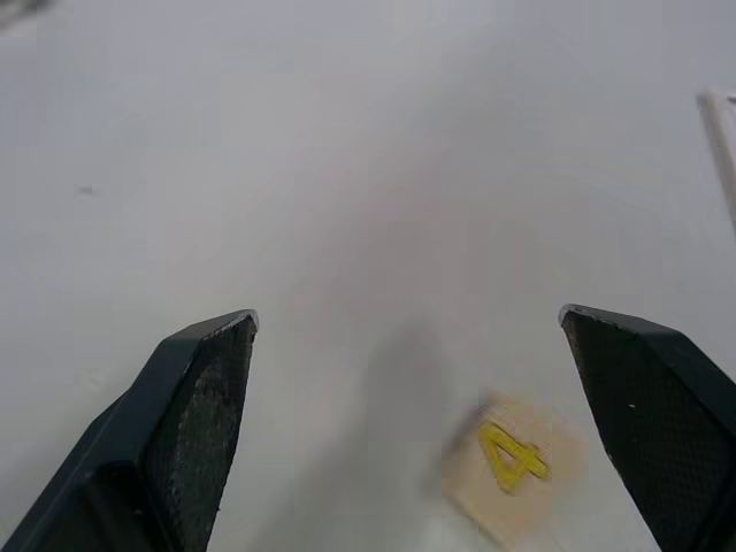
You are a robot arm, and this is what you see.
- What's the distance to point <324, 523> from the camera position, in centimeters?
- 10.9cm.
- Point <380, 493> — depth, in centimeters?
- 11.5cm.
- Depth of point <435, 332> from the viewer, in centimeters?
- 14.1cm.
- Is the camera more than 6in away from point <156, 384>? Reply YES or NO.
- NO.
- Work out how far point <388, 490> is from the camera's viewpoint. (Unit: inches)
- 4.5in.
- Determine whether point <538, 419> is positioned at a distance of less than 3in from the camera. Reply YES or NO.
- NO.
